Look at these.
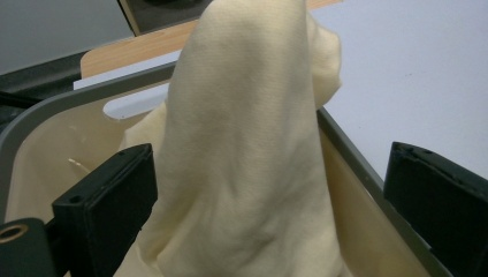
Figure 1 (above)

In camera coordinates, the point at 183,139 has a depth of 104 millimetres.
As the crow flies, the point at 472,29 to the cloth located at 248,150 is 420 millimetres.
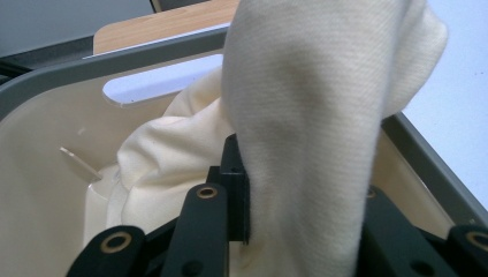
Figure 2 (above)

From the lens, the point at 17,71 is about 982 millimetres away.
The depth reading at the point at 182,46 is 142 millimetres.
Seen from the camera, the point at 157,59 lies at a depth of 144 millimetres.
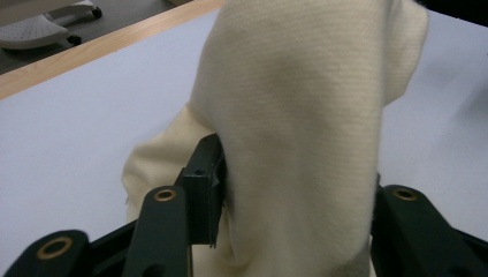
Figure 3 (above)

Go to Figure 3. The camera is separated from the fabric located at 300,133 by 67 millimetres.
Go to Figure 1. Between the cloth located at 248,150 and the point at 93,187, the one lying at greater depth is the cloth located at 248,150.
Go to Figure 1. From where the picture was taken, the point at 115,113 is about 198 millimetres away.
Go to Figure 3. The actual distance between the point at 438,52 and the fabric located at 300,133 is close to 346 millimetres.
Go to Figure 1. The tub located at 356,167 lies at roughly 136 millimetres from the camera.
